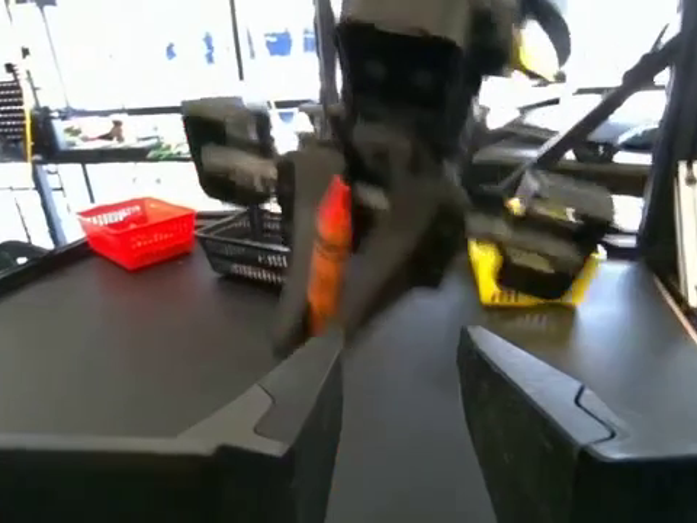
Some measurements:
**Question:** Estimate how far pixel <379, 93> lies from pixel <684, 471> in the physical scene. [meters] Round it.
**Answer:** 0.16 m

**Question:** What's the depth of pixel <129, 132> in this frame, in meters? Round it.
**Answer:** 2.41 m

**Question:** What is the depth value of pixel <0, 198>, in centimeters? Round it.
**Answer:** 382 cm

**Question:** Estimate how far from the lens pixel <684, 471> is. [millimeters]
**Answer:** 39 mm

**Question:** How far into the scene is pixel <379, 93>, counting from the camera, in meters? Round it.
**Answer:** 0.18 m

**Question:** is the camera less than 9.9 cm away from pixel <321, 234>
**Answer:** Nope

